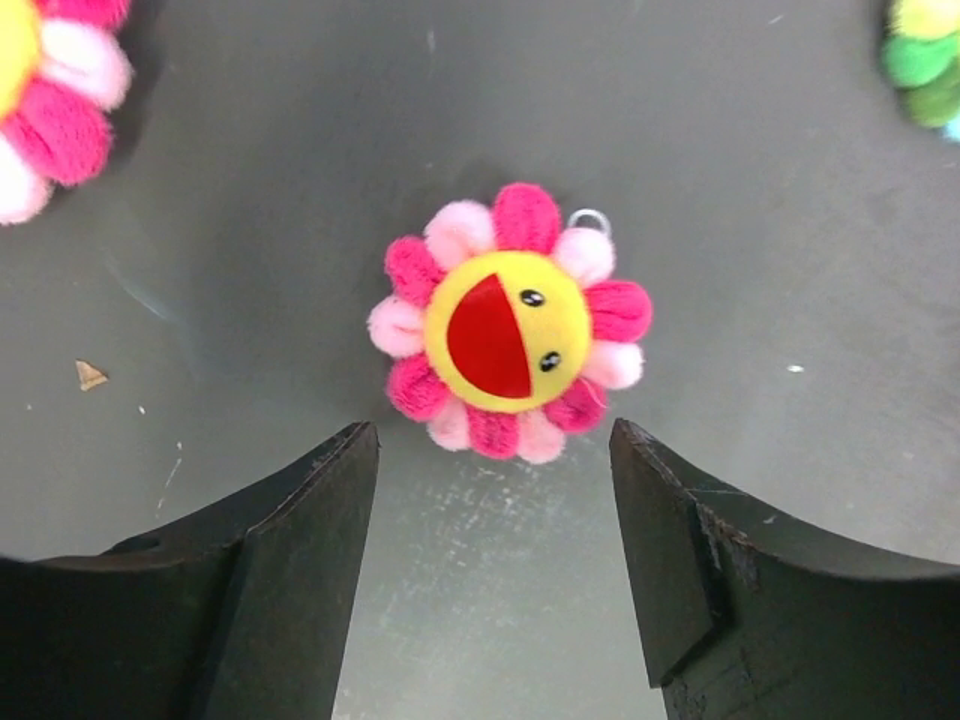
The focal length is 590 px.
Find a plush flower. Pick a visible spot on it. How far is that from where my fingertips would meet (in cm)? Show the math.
Where the fingertips would meet: at (491, 436), depth ~ 14.9 cm
Plush flower: at (507, 329), depth ~ 13.5 cm
Forward = object depth - fingertip depth = 13.5 - 14.9 = -1.4 cm
Right of the fingertips ~ 0.4 cm
Down from the fingertips ~ -2.6 cm
Distance = sqrt(forward**2 + right**2 + down**2) = sqrt((-1.4)**2 + 0.4**2 + (-2.6)**2) = 3.0 cm
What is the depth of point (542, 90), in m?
0.147
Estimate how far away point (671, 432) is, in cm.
18.0
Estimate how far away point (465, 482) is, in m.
0.167
